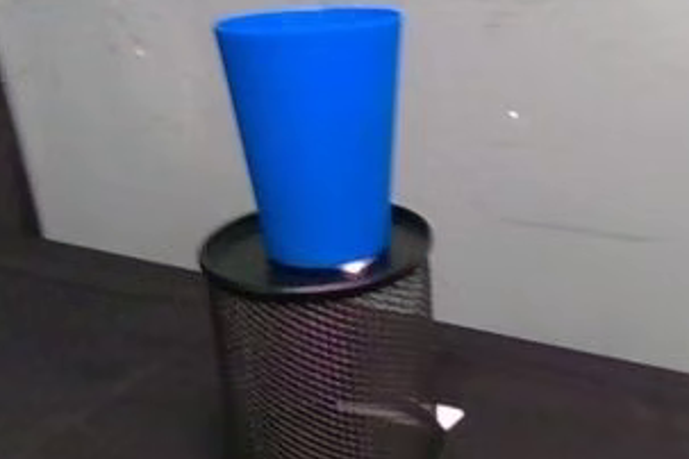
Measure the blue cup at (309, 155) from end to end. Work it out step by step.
Actual size ≈ 9.4 cm
Endpoints: (309, 10), (309, 266)
Size in the image = 266 - 10 = 256 px
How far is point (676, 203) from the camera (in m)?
0.676
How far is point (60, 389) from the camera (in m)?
0.424
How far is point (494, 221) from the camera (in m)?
0.764
